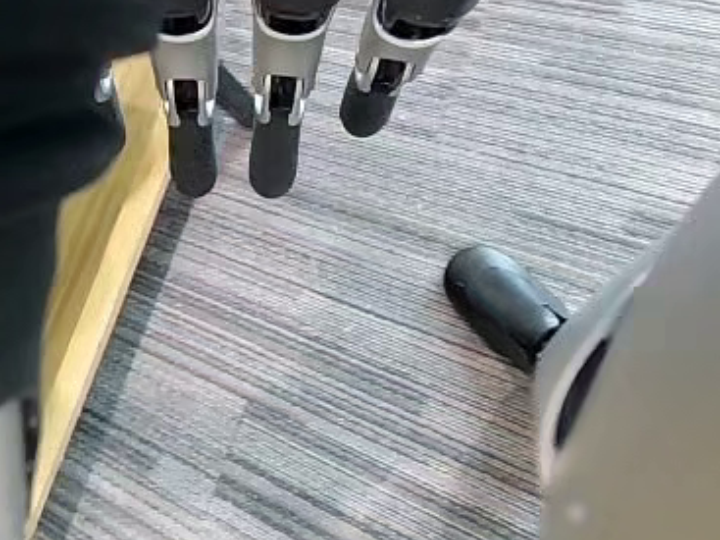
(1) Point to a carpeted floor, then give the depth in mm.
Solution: (493, 75), 575mm
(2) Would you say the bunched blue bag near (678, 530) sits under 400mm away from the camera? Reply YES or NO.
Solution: I can't find the bunched blue bag in this picture.
